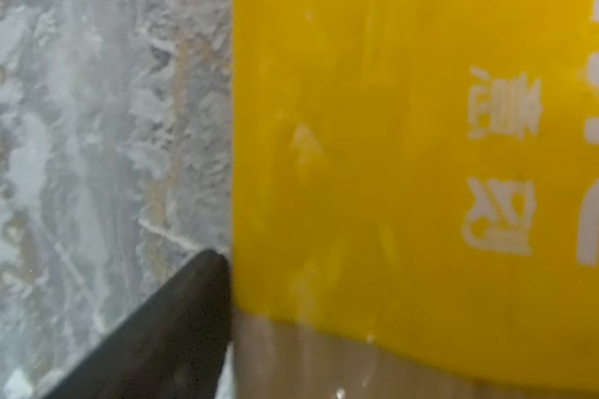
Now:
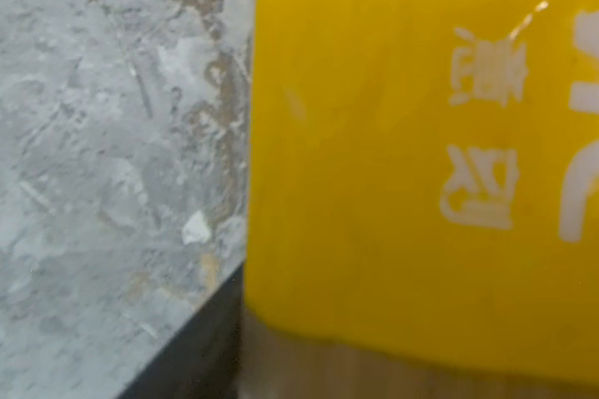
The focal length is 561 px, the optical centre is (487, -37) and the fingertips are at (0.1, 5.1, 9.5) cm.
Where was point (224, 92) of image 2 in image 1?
[25, 249]
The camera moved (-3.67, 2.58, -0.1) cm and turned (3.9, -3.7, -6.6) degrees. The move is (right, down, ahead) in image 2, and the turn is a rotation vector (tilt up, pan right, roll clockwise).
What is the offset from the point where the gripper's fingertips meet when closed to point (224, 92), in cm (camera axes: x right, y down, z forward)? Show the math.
Same point in image 1: (25, 249)
Lens distortion: small
Corrected for the turn = (25, 249) rotated by (-3.9, 3.7, 6.6) degrees = (38, 229)
Shift in x = 38 - 224 = -186 px
Pixels from centre = 38 - 487 = -449 px
Depth = (focal length · move right - pixels from centre · move ahead) / shift = (561 · (-3.67) - (-449) · (-0.1)) / (-186) = (-2058.87 - 44.9) / (-186) = -2103.77 / (-186) = 11.3 cm
Right of the camera ≈ -5.3 cm
Down from the camera ≈ 2.4 cm
Offset = (right, down, depth) - fingertips = (-5.3, 2.4, 11.3) - (0.1, 5.1, 9.5) = (-5.4, -2.7, 1.8) cm
Between the fingers? no
